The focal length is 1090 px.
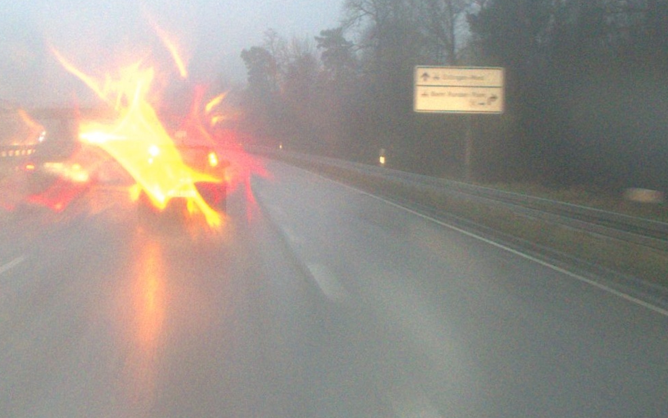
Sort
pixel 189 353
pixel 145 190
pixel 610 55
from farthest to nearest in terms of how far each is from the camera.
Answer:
pixel 610 55 → pixel 145 190 → pixel 189 353

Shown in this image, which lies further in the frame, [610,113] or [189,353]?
[610,113]

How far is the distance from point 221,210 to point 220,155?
94 cm

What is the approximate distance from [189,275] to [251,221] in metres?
1.39

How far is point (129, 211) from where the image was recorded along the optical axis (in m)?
18.8

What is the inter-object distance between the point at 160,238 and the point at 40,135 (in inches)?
388

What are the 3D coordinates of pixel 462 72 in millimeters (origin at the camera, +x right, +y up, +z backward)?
(5057, 5152, -43555)

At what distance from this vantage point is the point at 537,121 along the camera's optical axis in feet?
143

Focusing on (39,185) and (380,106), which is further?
(380,106)

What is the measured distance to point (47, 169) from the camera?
2741 centimetres

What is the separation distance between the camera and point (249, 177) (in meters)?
19.0

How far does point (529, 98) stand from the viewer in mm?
43504

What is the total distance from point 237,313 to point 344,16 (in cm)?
3466

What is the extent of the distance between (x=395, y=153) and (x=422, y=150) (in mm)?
1077

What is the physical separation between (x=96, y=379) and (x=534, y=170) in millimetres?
38158

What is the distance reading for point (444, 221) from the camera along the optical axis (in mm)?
43817

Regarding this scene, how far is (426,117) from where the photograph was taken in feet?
143

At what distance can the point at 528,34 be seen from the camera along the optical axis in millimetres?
43196

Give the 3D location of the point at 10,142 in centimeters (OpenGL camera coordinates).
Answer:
(-822, 158, -2725)

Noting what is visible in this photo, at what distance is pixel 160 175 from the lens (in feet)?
61.6

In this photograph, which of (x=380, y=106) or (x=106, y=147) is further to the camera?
(x=380, y=106)

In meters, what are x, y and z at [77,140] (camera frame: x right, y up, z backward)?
(-6.56, 1.67, -27.58)

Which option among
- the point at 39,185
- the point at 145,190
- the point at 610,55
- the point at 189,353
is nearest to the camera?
the point at 189,353
